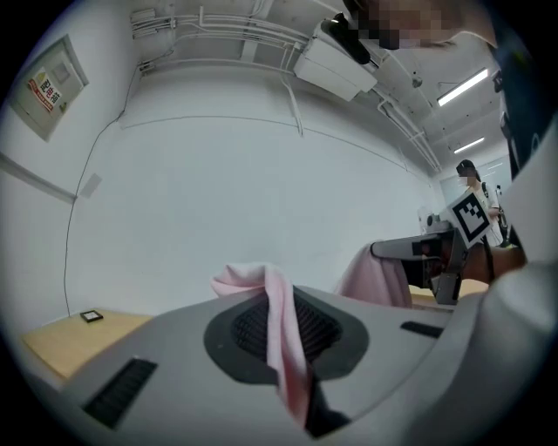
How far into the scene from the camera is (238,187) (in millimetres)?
771

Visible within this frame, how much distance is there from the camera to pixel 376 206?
1.173 m

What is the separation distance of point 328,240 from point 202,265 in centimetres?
81.8

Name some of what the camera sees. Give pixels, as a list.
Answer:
- pink cloth (284, 336)

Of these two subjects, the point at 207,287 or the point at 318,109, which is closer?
the point at 207,287

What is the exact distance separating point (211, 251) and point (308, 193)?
0.732 meters

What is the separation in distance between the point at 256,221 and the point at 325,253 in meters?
0.519

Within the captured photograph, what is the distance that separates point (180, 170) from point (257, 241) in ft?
2.137

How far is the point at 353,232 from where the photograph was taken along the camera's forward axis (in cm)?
99.3

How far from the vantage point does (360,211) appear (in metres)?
1.071

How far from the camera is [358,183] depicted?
1135 millimetres

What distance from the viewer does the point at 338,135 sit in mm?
1189

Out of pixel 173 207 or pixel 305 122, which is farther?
pixel 305 122

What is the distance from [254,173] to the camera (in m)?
0.818

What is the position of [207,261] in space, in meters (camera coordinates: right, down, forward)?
(-0.391, 0.221, 0.653)

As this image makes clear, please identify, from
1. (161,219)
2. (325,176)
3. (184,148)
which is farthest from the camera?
(325,176)

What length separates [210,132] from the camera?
0.760 meters

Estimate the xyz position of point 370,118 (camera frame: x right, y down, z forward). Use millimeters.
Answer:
(1556, -1769, 1638)
